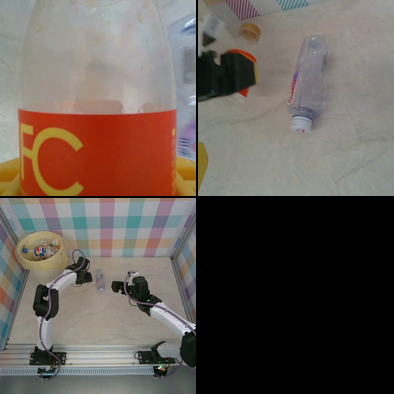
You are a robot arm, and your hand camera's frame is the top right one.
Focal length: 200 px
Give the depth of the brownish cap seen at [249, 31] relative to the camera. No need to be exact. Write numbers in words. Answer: Twenty-two inches.
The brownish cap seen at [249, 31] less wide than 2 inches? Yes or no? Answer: No.
